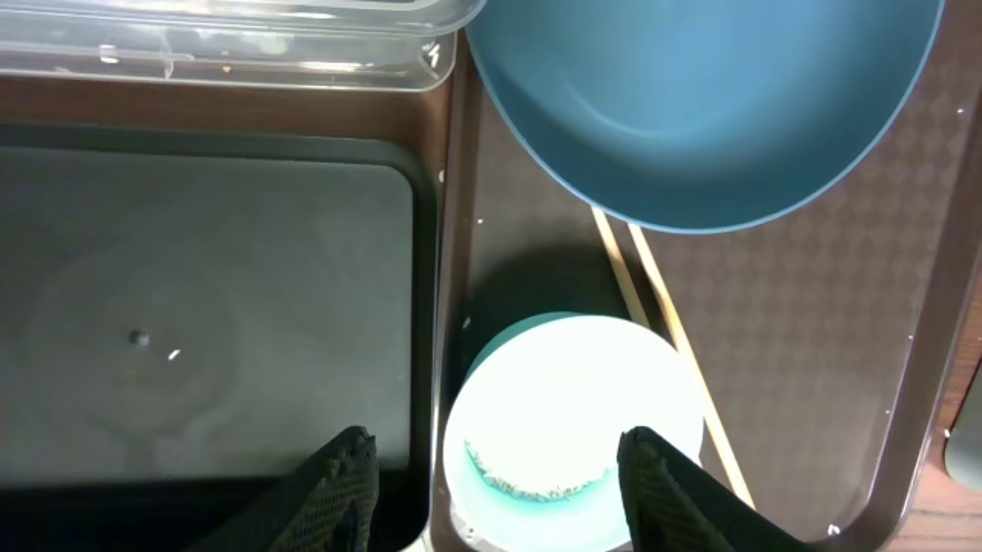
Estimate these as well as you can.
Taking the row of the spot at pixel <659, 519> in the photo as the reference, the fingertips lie above it.
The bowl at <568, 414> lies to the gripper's right.
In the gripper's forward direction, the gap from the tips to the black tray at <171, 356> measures 0.119m.
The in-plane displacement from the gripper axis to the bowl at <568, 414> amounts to 0.040m right and 0.112m down.
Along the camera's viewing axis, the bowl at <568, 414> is 0.267m out.
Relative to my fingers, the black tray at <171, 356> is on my left.
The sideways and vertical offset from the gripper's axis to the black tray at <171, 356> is 0.150m left and 0.063m down.
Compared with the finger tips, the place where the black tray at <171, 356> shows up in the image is higher.
